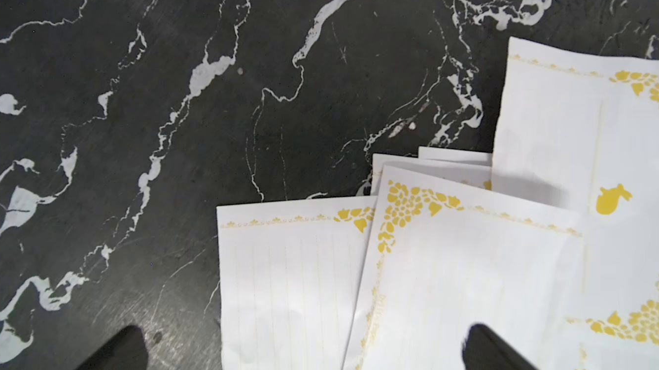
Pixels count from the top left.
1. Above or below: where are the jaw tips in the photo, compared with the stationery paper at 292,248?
The jaw tips appear below the stationery paper at 292,248 in the photo.
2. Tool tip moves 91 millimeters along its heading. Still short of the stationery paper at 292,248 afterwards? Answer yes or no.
no
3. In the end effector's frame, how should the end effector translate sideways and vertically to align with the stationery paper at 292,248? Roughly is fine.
Move the gripper 7 millimeters to the left and 29 millimeters down.
